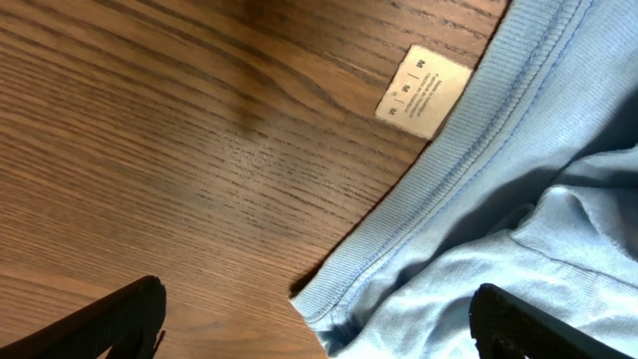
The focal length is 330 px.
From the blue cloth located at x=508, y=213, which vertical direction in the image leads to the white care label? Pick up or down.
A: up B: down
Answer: A
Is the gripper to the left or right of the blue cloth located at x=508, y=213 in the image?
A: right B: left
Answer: B
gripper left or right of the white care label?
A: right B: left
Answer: B
